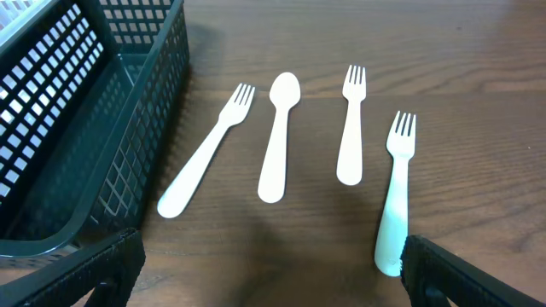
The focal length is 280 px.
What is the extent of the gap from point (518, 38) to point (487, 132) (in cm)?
21.5

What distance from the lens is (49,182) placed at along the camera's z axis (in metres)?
0.247

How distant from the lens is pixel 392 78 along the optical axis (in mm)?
332

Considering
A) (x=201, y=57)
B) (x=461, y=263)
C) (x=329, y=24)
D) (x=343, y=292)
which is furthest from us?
(x=329, y=24)

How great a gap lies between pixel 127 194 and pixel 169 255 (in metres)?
0.055

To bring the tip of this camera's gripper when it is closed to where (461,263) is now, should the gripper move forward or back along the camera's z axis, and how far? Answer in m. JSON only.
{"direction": "back", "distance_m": 0.023}

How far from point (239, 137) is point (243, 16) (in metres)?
0.244

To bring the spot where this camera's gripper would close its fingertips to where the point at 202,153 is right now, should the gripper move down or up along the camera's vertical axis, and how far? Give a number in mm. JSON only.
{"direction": "up", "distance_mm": 33}

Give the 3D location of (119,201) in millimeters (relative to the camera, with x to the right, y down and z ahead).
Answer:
(-105, 34, 190)

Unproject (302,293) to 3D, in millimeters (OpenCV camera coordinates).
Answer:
(22, 98, 191)

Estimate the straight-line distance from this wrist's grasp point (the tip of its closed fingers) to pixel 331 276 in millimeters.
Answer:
124

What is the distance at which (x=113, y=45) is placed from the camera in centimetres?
34.2

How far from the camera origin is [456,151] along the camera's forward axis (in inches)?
10.44

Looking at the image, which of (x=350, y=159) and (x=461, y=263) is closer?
(x=461, y=263)

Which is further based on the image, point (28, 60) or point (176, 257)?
point (28, 60)

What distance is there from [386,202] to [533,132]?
0.616 ft

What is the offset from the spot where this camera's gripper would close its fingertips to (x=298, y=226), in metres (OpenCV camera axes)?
(0.022, 0.024, 0.126)

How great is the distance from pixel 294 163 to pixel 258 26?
0.814 ft

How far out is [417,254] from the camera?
0.086m

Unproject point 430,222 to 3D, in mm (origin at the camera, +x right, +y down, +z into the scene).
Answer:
(129, 56, 222)

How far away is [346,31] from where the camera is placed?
0.397 metres

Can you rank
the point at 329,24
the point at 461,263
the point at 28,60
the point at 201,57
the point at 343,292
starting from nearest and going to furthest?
1. the point at 461,263
2. the point at 343,292
3. the point at 28,60
4. the point at 201,57
5. the point at 329,24

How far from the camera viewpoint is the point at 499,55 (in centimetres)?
36.2

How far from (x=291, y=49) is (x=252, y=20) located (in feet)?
0.313

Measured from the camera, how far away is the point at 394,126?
0.934 ft

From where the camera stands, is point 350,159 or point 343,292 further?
point 350,159

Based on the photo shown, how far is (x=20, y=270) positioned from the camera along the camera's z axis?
7.89 inches
